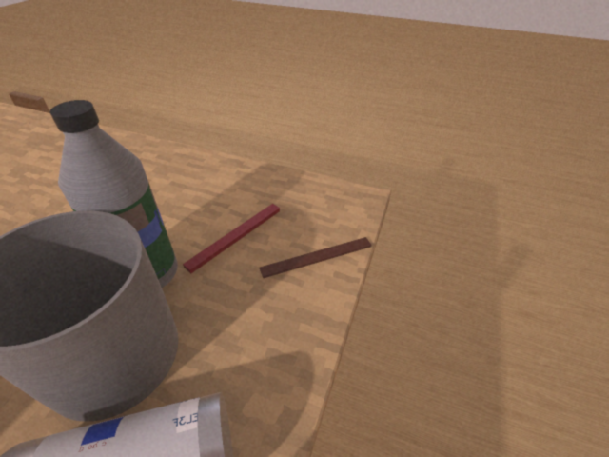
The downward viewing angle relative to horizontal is 44°.
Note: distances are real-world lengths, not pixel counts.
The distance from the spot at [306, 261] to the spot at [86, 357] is 24 cm.
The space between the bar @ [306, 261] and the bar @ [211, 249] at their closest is 5 cm.
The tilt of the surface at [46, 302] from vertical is 1°.
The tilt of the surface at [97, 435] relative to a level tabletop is 27°.
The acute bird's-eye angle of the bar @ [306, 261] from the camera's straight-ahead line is 68°.
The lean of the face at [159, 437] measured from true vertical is 88°.
